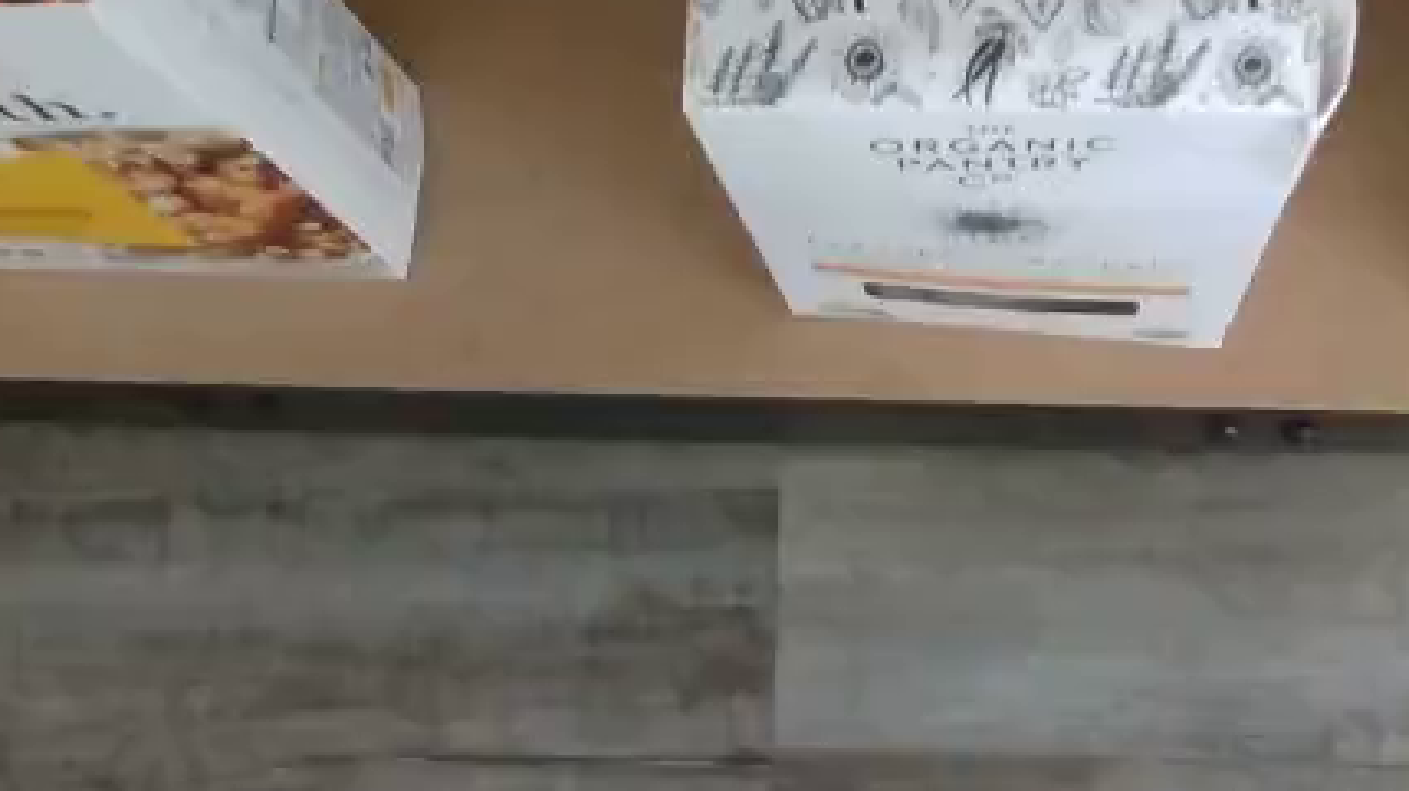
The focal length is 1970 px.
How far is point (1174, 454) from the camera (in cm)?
61.1
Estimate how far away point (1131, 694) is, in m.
0.60
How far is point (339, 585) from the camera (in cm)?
64.4
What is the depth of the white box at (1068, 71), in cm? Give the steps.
Physical span ≈ 12.2 cm
Endpoints: (687, 60), (1344, 80)
Span in pixels = √((1344 − 687)² + (80 − 60)²) = 657 px
Distance = focal length × physical span / span in pixels = 1970 × 12.2 / 657 = 36.6 cm
